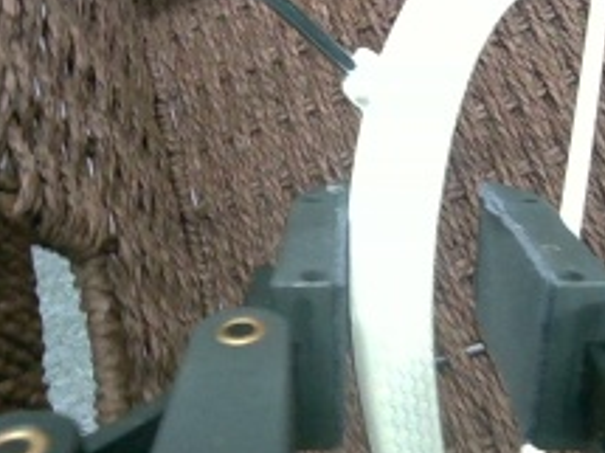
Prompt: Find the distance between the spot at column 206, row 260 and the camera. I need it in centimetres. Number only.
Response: 21.4

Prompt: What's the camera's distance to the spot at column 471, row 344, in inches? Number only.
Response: 7.4

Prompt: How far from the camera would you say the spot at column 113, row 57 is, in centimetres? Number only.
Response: 19.6

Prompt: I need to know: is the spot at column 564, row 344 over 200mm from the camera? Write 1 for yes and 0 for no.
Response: 0

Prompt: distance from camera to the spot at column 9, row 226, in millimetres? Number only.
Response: 115

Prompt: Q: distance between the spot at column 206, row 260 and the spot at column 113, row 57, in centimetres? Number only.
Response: 7.2

